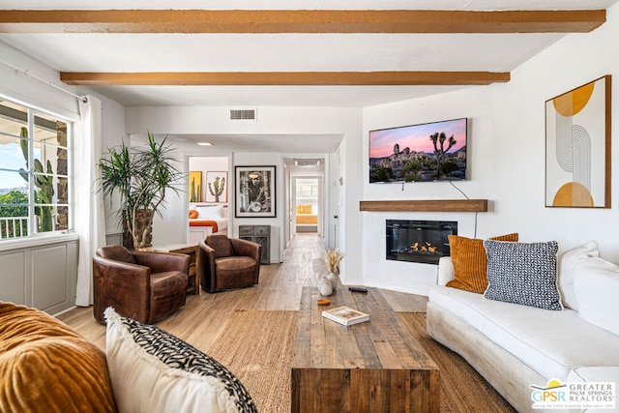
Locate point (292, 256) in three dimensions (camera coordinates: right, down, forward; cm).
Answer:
(-37, 109, 737)

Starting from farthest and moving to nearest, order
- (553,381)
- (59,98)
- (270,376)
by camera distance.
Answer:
(59,98) > (270,376) > (553,381)

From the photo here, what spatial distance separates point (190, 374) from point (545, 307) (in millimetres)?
2369

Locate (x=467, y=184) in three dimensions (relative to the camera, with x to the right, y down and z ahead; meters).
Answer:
(1.91, -0.27, 4.10)

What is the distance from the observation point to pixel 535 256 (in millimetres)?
2311

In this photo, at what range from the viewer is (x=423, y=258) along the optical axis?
4.39 m

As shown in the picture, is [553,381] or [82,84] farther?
[82,84]

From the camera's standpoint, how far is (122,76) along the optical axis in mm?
3592

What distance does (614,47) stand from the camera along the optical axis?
2.35m

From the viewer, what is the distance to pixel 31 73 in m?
3.14

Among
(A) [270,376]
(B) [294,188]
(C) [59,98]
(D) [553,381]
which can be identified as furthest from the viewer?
(B) [294,188]

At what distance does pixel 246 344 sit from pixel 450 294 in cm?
169

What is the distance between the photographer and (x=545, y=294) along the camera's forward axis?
2.23m

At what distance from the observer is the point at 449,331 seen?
259 cm

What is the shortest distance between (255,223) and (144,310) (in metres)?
3.70

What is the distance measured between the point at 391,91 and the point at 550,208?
6.93 ft

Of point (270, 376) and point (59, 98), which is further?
point (59, 98)

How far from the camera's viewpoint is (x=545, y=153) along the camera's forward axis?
305cm

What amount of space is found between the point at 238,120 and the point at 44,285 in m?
2.93

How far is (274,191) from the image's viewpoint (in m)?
6.67

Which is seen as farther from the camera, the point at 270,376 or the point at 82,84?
the point at 82,84

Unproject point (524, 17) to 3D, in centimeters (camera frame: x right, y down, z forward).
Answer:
(151, -132, 238)

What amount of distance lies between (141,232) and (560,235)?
4356mm
